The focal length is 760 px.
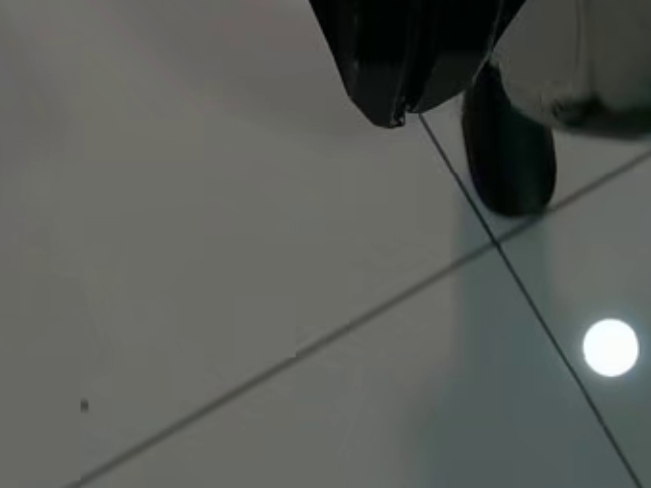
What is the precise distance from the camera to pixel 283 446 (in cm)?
63.5

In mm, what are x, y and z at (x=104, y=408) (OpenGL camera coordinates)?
(-185, -138, -647)

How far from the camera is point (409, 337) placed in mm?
636

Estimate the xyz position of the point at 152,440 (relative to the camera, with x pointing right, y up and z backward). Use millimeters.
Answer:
(-144, -163, -642)

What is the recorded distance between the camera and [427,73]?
0.088 m

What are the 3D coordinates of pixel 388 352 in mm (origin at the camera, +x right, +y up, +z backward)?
(52, -89, -636)

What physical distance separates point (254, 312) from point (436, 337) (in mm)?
153

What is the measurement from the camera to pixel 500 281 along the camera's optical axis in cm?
63.8

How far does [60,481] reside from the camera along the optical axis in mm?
645

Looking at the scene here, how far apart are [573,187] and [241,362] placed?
315 mm

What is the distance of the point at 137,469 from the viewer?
0.639 metres

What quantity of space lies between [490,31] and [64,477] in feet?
2.125

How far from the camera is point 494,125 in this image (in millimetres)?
618

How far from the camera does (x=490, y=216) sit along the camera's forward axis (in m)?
0.643

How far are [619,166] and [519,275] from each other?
0.126 meters

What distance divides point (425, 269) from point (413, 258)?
0.044 ft

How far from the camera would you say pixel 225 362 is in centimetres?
64.4

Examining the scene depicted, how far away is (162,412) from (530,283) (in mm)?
326
